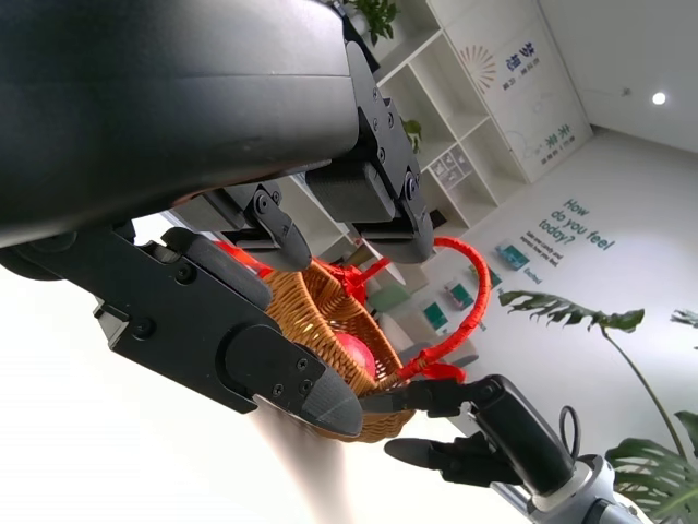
Could you estimate how far point (517, 254) is from the camera?
~3.53 m

is point (433, 99) more distant from the lens than point (660, 60)
Return a boolean.
true

Which is closer to where the photo was taken from, point (589, 262) or point (483, 198)?
point (589, 262)

Report the depth value at point (677, 73).
~2.73 m

Estimate the camera's range to point (674, 251).
~2.80 m

